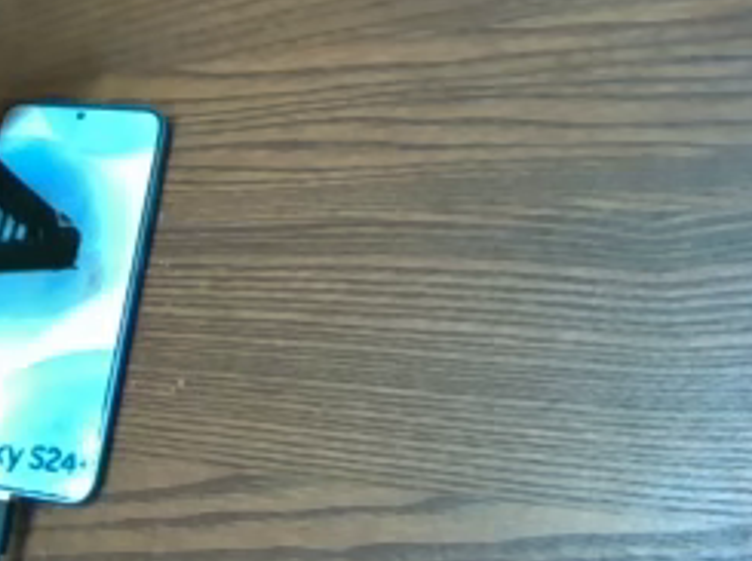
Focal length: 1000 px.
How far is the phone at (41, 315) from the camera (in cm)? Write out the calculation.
Actual size ≈ 15.9 cm
Endpoints: (3, 490), (88, 107)
Size in the image = sqrt((88 - 3)^2 + (490 - 107)^2) = 392 px
Depth = focal length * actual size / size in the image = 1000 * 15.9 / 392 = 40.6 cm
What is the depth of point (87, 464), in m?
0.367
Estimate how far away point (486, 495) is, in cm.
30.2
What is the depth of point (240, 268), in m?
0.373
